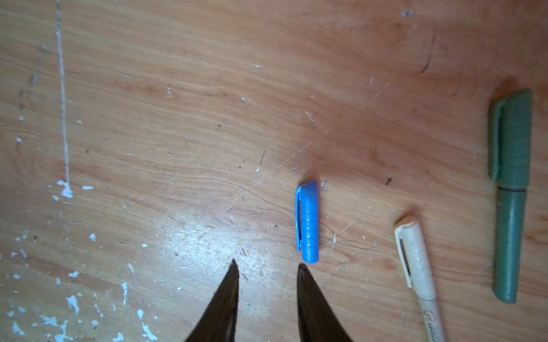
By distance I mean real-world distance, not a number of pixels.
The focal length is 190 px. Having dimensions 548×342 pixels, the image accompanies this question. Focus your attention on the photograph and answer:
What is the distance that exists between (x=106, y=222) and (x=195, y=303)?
0.106 meters

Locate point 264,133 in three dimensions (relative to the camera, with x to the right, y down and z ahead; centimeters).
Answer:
(-0.3, -2.3, 14.6)

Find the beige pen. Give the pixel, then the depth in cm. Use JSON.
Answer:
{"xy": [416, 266], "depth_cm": 13.8}

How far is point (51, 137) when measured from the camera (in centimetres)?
16.5

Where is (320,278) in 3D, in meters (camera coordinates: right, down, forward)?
(0.044, 0.087, 0.158)

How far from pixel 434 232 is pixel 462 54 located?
4.61 inches

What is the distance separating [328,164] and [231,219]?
0.089 metres

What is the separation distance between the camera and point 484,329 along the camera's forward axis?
15.0 centimetres

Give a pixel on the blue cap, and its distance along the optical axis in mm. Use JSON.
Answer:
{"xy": [307, 221], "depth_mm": 140}

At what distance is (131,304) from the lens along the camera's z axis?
18.1cm

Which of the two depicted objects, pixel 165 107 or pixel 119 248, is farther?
pixel 119 248

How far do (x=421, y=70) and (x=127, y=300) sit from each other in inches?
11.90

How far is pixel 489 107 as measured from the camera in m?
0.129

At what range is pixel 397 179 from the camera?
0.141 metres

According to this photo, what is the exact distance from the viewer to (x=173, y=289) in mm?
174

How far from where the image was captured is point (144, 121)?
155mm

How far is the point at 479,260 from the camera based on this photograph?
143 millimetres

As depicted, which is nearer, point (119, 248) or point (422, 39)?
point (422, 39)

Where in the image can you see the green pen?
(510,236)

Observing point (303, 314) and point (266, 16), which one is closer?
point (303, 314)
